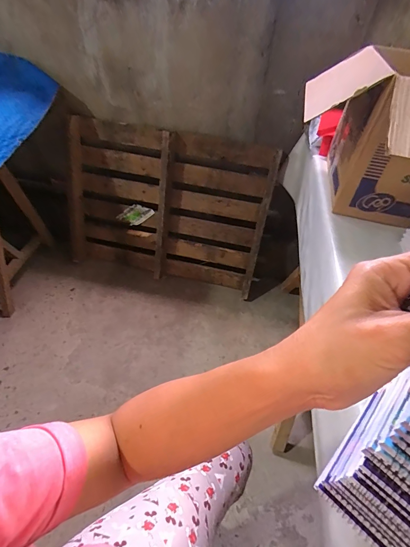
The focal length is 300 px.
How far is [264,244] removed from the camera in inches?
56.76

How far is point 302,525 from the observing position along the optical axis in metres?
0.927

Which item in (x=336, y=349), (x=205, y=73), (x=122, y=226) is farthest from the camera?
(x=122, y=226)

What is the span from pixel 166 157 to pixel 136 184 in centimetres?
21.4

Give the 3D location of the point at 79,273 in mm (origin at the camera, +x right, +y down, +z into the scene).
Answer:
(-681, 1, 1608)

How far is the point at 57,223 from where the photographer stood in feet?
5.327

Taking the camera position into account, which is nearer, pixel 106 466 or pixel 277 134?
pixel 106 466

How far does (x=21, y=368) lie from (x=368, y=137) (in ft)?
4.613

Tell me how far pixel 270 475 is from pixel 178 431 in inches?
39.63

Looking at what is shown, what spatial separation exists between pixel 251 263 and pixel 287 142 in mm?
568

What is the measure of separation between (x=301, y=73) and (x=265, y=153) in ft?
1.021

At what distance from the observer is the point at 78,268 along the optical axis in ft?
5.292

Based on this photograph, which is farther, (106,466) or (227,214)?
(227,214)

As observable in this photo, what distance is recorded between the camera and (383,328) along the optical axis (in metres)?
0.142

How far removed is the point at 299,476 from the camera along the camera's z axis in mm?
1008

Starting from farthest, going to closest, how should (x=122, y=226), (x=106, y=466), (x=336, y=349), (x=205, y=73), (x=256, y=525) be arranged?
(x=122, y=226) → (x=205, y=73) → (x=256, y=525) → (x=106, y=466) → (x=336, y=349)

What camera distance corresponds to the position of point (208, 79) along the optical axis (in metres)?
1.180

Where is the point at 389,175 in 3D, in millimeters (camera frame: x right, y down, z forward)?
(395, -211, 635)

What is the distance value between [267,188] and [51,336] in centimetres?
115.4

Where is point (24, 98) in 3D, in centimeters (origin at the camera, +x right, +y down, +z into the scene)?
(-67.5, -65.3, 110.7)

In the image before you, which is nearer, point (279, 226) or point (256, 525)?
point (256, 525)

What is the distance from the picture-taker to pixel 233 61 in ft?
3.676

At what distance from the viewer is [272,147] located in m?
1.229
